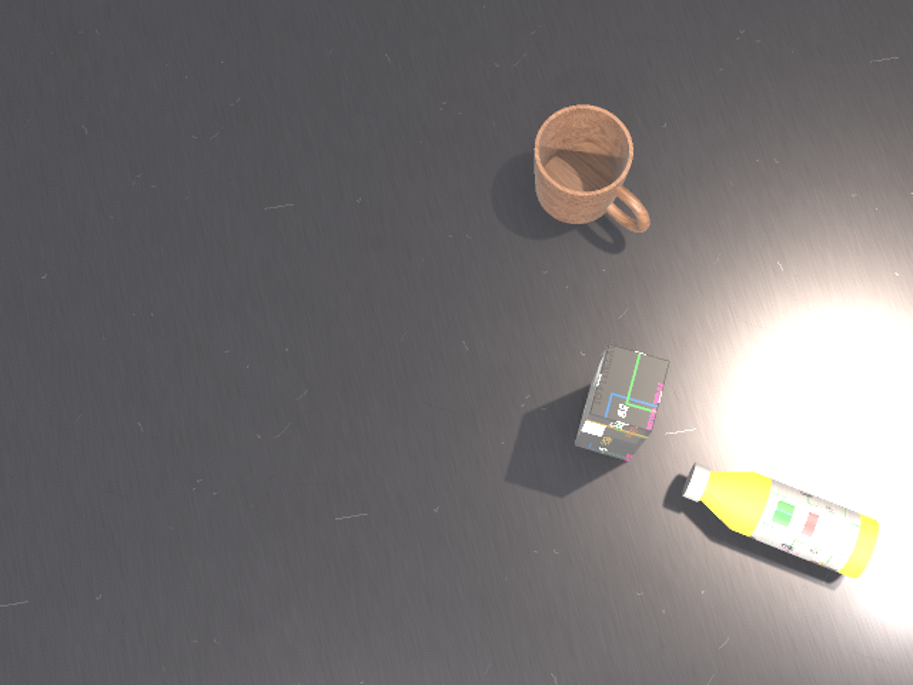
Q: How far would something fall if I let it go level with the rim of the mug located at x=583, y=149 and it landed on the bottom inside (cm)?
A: 7.6 cm.
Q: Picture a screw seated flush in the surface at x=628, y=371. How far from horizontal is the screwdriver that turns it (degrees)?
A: 90 degrees.
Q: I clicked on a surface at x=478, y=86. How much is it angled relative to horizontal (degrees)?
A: 0 degrees.
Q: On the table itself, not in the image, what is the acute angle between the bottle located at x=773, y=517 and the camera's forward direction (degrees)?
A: 65 degrees.
